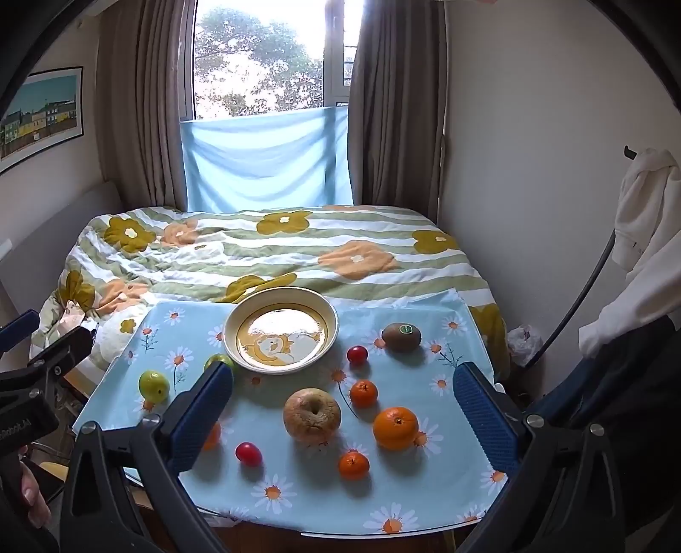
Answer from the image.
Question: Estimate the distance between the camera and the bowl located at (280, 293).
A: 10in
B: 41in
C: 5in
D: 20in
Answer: D: 20in

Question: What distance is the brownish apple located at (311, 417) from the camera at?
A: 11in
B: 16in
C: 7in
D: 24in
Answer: A: 11in

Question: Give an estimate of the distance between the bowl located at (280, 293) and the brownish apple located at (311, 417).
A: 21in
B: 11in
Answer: B: 11in

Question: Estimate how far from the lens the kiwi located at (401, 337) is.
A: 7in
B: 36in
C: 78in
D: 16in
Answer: D: 16in

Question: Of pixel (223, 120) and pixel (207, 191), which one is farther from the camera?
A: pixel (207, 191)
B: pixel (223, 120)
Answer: A: pixel (207, 191)

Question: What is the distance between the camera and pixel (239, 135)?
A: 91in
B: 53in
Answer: B: 53in

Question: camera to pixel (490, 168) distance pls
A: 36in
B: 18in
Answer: A: 36in

